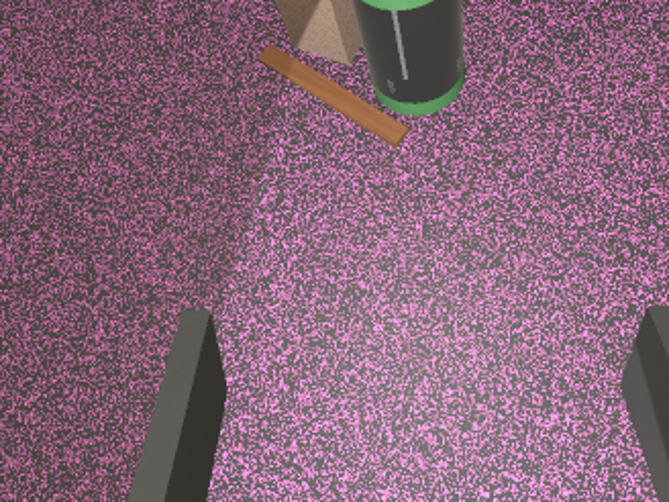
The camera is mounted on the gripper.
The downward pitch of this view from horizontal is 65°.
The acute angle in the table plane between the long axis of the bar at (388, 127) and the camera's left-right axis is 40°.
